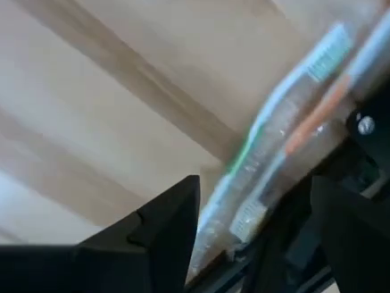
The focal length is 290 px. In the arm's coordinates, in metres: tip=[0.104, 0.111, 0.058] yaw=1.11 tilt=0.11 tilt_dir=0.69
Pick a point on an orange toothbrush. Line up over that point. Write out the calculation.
Orange toothbrush: pixel (318, 115)
Going straight down, the gripper lands at: (235, 123)
Gap right in the image ~ 0.048 m
Gap up in the image ~ 0.006 m
Image right, in the arm's axes = (cos(yaw), sin(yaw)) = (cos(1.11), sin(1.11)) = (0.445, 0.896)
Image up, in the arm's axes = (-sin(yaw), cos(yaw)) = (-0.896, 0.445)
Move = gap right * image right + gap up * image up = 0.048 * (0.445, 0.896) + 0.006 * (-0.896, 0.445) = (0.016, 0.046) m
Target = tip + move = (0.104, 0.111) + (0.016, 0.046) = (0.120, 0.157) m
Distance to move = sqrt(0.016**2 + 0.046**2) = 0.049 m
Lined up already (within 0.02 m)? 0.049 >= 0.02, so no
